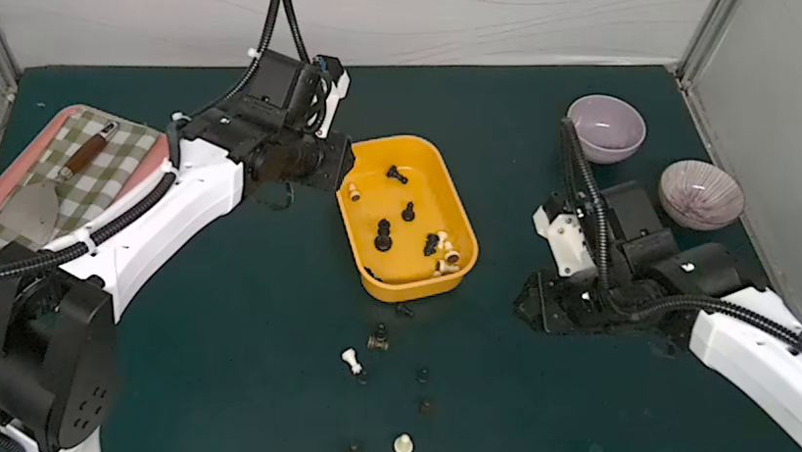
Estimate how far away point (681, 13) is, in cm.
119.4
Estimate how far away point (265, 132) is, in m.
0.652
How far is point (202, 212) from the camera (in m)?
0.597
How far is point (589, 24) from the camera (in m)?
1.202
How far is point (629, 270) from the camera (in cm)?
62.7
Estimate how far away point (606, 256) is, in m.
0.640
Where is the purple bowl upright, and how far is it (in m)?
(607, 130), 1.120 m
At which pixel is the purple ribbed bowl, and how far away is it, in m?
(698, 195), 1.055 m
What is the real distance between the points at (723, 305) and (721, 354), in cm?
3.7
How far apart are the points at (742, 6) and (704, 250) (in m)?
0.702
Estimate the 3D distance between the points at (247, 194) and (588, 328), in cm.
36.9
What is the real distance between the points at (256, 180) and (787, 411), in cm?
44.1
